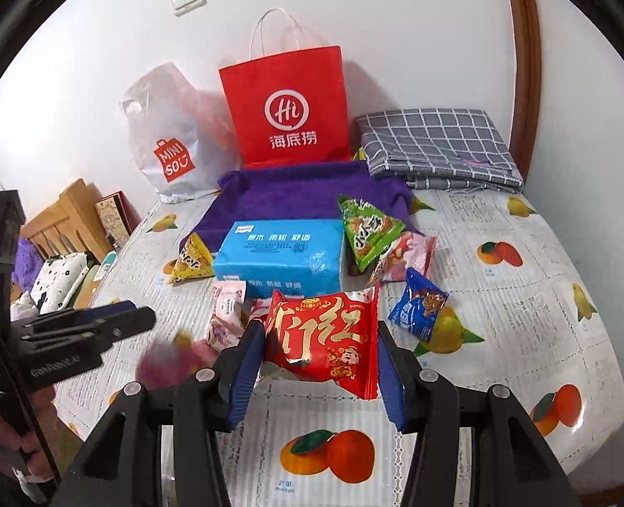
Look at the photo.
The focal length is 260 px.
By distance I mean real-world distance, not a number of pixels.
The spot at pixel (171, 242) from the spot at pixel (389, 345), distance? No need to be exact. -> 460 mm
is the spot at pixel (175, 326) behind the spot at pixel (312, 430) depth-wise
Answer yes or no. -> Yes
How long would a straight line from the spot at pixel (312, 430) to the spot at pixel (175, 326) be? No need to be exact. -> 219 mm
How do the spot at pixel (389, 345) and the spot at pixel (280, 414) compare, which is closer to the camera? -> The spot at pixel (389, 345)
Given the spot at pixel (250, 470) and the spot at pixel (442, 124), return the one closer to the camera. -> The spot at pixel (250, 470)
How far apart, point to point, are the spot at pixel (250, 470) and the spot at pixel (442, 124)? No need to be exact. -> 680 mm
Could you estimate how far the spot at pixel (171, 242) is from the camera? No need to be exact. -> 436 mm
